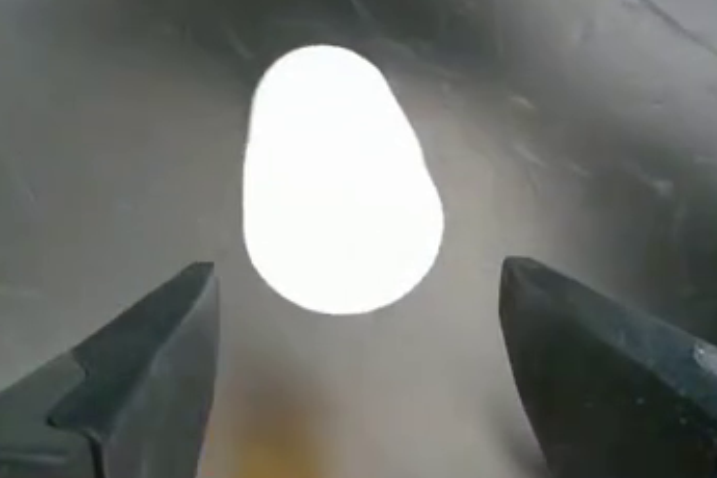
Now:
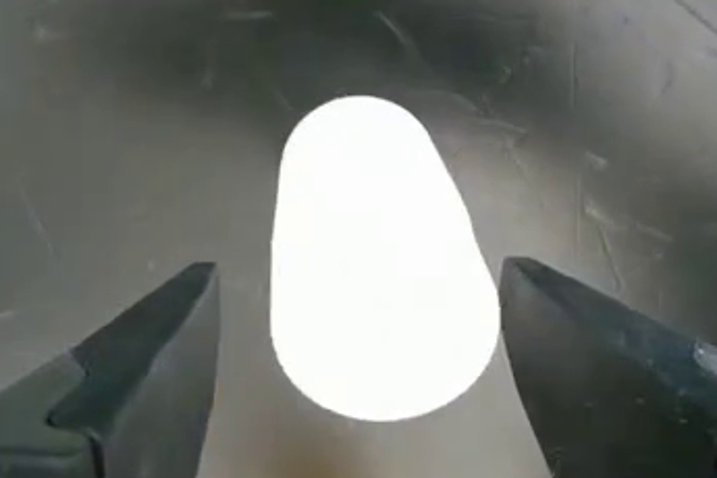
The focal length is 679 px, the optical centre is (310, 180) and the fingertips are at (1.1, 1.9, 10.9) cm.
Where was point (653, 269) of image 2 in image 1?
[575, 202]
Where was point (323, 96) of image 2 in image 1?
[286, 45]
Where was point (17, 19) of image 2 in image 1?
out of view
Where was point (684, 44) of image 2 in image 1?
out of view
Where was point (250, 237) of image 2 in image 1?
[220, 178]
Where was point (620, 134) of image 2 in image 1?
[544, 79]
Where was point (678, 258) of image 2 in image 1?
[597, 192]
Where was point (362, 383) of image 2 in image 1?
[322, 279]
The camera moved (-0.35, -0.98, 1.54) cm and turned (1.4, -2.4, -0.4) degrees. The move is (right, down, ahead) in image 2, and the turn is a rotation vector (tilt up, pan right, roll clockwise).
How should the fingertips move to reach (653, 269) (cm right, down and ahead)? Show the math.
In image 1: (575, 202)
Lens distortion: small
Corrected for the turn = (575, 202) rotated by (-1.4, 2.4, 0.4) degrees = (608, 221)
Disparity in y = 221 − 269 = -48 px
Pixels from centre = 221 − 180 = 41 px
Depth = (focal length × move down − pixels from centre × move ahead) / disparity = (679 × (-0.98) − 41 × 1.54) / (-48) = (-665.42 − 63.14) / (-48) = -728.56 / (-48) = 15.2 cm
Right of the camera = (x − centre x) × depth / focal length = (653 − 310) × 15.2 / 679 = 7.7 cm
Down from the camera = (y − centre y) × depth / focal length = (269 − 180) × 15.2 / 679 = 2.0 cm
From the fingertips = (right, down, depth) − fingertips = (7.7, 2.0, 15.2) − (1.1, 1.9, 10.9) = (6.6, 0.1, 4.3) cm
Between the fingers? no
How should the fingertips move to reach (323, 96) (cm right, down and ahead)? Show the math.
In image 1: (286, 45)
Lens distortion: small
Corrected for the turn = (286, 45) rotated by (-1.4, 2.4, 0.4) degrees = (315, 62)
Disparity in y = 62 − 96 = -34 px
Pixels from centre = 62 − 180 = -118 px
Depth = (focal length × move down − pixels from centre × move ahead) / disparity = (679 × (-0.98) − (-118) × 1.54) / (-34) = (-665.42 − (-181.72)) / (-34) = -483.7 / (-34) = 14.2 cm
Right of the camera = (x − centre x) × depth / focal length = (323 − 310) × 14.2 / 679 = 0.3 cm
Down from the camera = (y − centre y) × depth / focal length = (96 − 180) × 14.2 / 679 = -1.8 cm
From the fingertips = (right, down, depth) − fingertips = (0.3, -1.8, 14.2) − (1.1, 1.9, 10.9) = (-0.8, -3.7, 3.3) cm
Between the fingers? no
